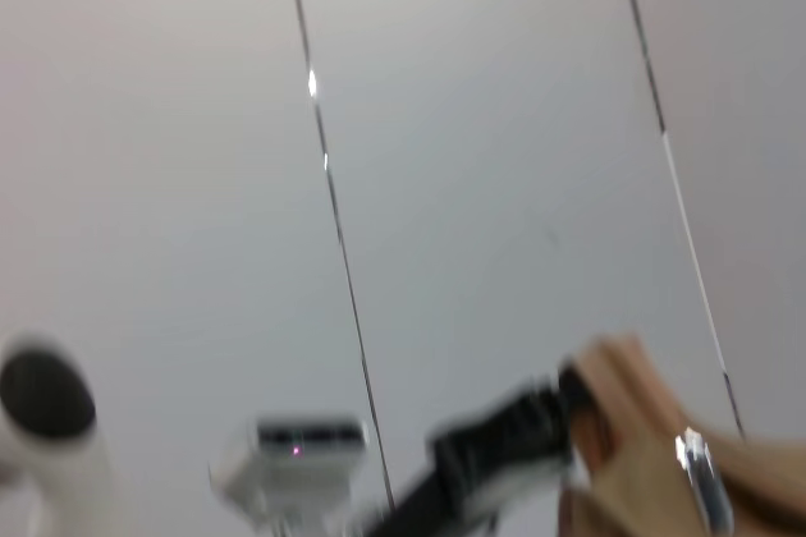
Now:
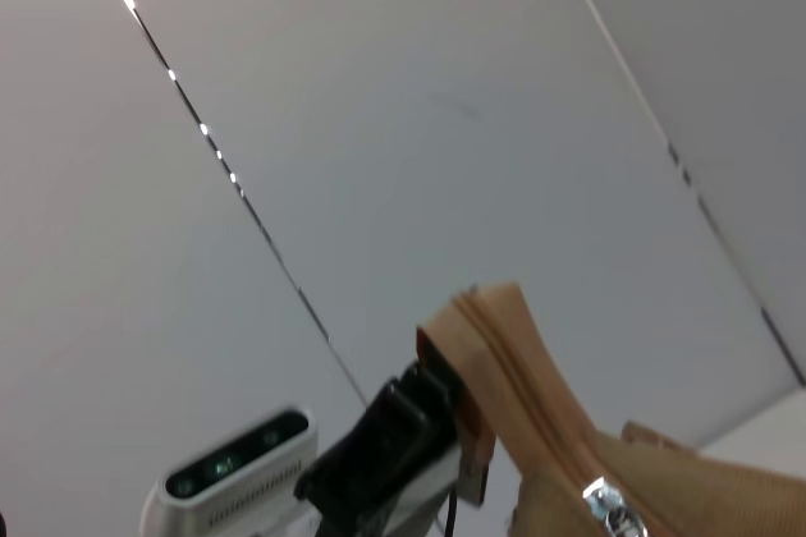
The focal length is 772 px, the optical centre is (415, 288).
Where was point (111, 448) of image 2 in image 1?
[152, 424]
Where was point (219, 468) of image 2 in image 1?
moved
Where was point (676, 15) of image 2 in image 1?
[752, 217]
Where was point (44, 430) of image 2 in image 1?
[99, 387]
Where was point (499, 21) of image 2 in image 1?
[600, 178]
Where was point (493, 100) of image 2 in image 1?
[577, 238]
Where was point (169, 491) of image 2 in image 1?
moved
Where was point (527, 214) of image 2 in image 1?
[580, 343]
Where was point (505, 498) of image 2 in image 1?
out of view
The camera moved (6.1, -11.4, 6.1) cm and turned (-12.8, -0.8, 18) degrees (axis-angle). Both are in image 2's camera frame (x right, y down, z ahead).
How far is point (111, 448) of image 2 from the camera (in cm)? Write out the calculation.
Match in image 1: (152, 424)
Lens distortion: small
Without the rotation = (152, 424) rotated by (12.8, 0.8, -18) degrees = (197, 323)
Disparity in y = 323 - 448 = -125 px
Pixels from centre = 323 - 288 = 35 px
Depth = (focal length * move down - pixels from centre * move ahead) / disparity = (772 * (-11.4) - 35 * 6.1) / (-125) = (-8800.8 - 213.5) / (-125) = -9014.3 / (-125) = 72.1 cm
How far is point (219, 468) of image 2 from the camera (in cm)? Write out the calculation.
Match in image 1: it moved, so can't triangulate
Depth ≈ 29.7 cm
